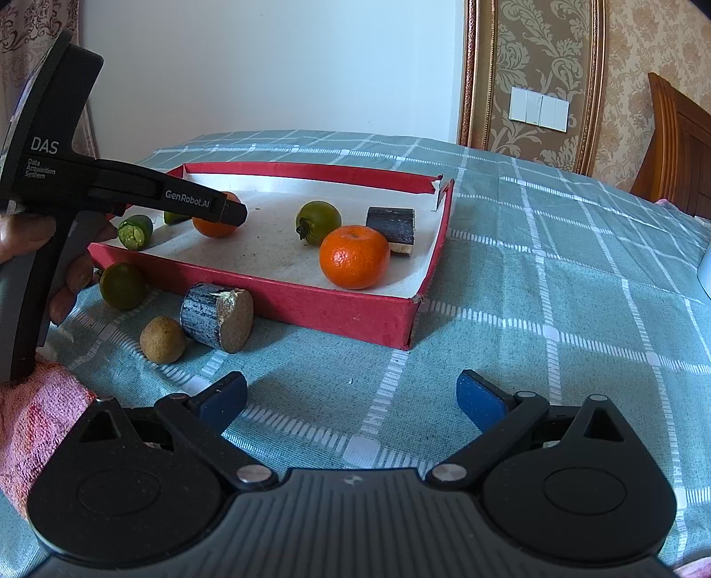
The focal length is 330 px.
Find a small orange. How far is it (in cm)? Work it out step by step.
Pixel: (354, 255)
Edge pixels: (319, 257), (389, 257)
Size in pixels = 389 − 319 = 70 px
Actual size ≈ 4.3 cm
Depth = focal length × actual size / size in pixels = 330 × 4.3 / 70 = 20.3 cm
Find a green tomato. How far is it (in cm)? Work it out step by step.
Pixel: (317, 217)
Edge pixels: (300, 236), (332, 206)
Size in pixels = √((332 − 300)² + (236 − 206)²) = 44 px
Actual size ≈ 3.3 cm
Depth = focal length × actual size / size in pixels = 330 × 3.3 / 44 = 24.8 cm
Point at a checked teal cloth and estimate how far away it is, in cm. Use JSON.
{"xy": [566, 290], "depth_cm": 21.4}
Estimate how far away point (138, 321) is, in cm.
18.5
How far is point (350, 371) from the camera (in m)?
0.161
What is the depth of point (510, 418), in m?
0.076
